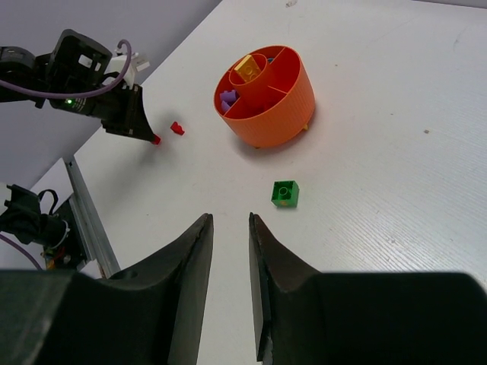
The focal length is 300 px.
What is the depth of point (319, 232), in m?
0.398
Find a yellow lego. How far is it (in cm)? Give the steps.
Position in the image: (247, 68)
Opposite edges: (240, 75), (255, 62)
Size in pixels = √((255 - 240)² + (75 - 62)²) = 20 px
True size ≈ 2.9 cm
Distance from the camera = focal length × true size / size in pixels = 300 × 2.9 / 20 = 43.5 cm
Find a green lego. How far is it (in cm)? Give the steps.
Position in the image: (286, 190)
Opposite edges: (272, 193), (298, 193)
Size in pixels = 298 - 272 = 26 px
True size ≈ 3.8 cm
Distance from the camera = focal length × true size / size in pixels = 300 × 3.8 / 26 = 43.8 cm
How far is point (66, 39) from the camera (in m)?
0.433
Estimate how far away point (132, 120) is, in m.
0.553
